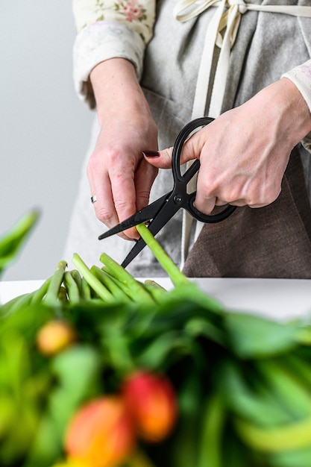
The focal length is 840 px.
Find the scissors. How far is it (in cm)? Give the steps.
Location: (170, 198)
Edge pixels: (124, 266), (212, 118)
Span in pixels = √((212 − 124)² + (266 − 118)²) = 172 px
Real span ≈ 17.0 cm
Depth = focal length × real span / span in pixels = 840 × 17.0 / 172 = 83.0 cm
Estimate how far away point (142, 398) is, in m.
0.476
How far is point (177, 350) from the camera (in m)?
0.501
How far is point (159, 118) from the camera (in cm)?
99.8
